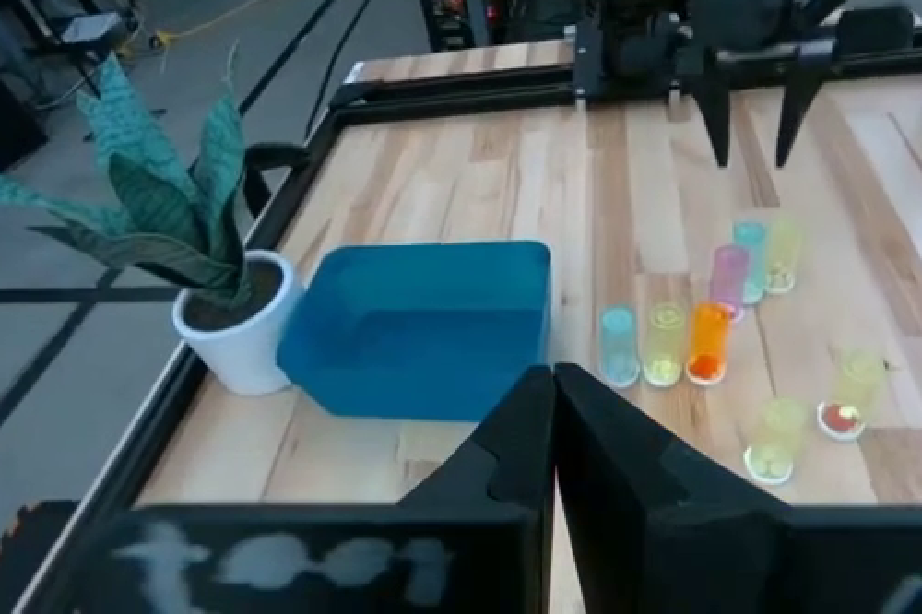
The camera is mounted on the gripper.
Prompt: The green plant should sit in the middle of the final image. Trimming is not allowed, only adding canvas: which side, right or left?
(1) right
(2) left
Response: (2)

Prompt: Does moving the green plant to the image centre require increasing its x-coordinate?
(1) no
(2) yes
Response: (2)

